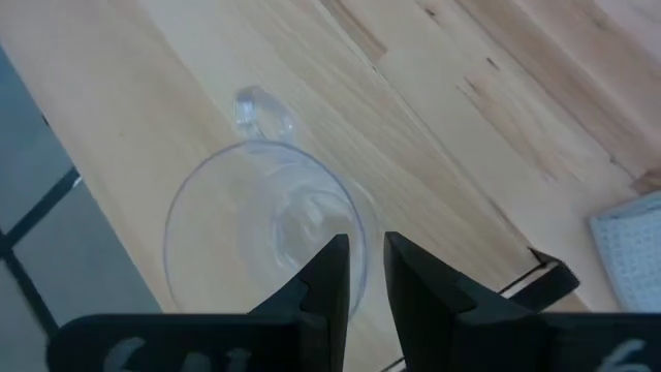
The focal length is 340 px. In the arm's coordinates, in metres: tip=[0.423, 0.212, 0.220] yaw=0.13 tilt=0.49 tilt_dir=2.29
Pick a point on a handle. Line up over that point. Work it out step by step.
Handle: pixel (253, 98)
Spot straight below the gripper: (392, 231)
Gap right in the image ≈ -0.080 m
Gap up in the image ≈ 0.079 m
Image right, in the arm's axes = (cos(yaw), sin(yaw)) = (cos(0.13), sin(0.13)) = (0.992, 0.130)
Image up, in the arm's axes = (-sin(yaw), cos(yaw)) = (-0.130, 0.992)
Move = gap right × image right + gap up × image up = -0.080 × (0.992, 0.130) + 0.079 × (-0.130, 0.992) = (-0.090, 0.068) m
Target = tip + move = (0.423, 0.212) + (-0.090, 0.068) = (0.333, 0.280) m
Distance to move = √((-0.090)² + 0.068²) = 0.113 m
Already lined up (within 0.02 m)? 0.113 ≥ 0.02, so no
